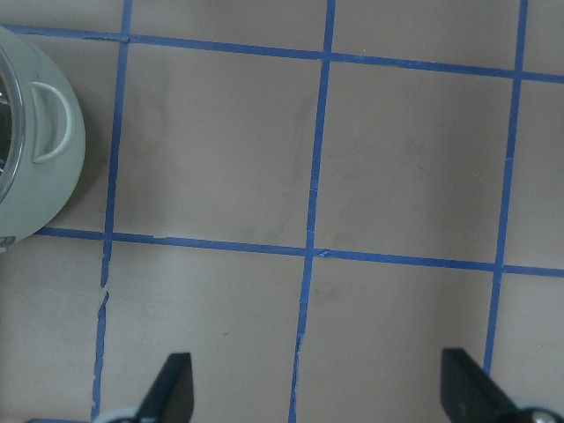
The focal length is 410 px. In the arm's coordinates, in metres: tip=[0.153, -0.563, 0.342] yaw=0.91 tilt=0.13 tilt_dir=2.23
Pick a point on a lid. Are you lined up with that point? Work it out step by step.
Lid: at (12, 152)
Going straight down, the gripper lands at: (287, 266)
Error right in the picture ≈ -0.248 m
Error up in the picture ≈ 0.123 m
Picture right, in the arm's axes = (cos(yaw), sin(yaw)) = (cos(0.91), sin(0.91)) = (0.614, 0.790)
Picture up, in the arm's axes = (-sin(yaw), cos(yaw)) = (-0.790, 0.614)
Move = error right × picture right + error up × picture up = -0.248 × (0.614, 0.790) + 0.123 × (-0.790, 0.614) = (-0.249, -0.120) m
Target = tip + move = (0.153, -0.563) + (-0.249, -0.120) = (-0.096, -0.683) m
Length of the move = √((-0.249)² + (-0.120)²) = 0.276 m
Lined up (within 0.02 m)? 0.276 ≥ 0.02, so no
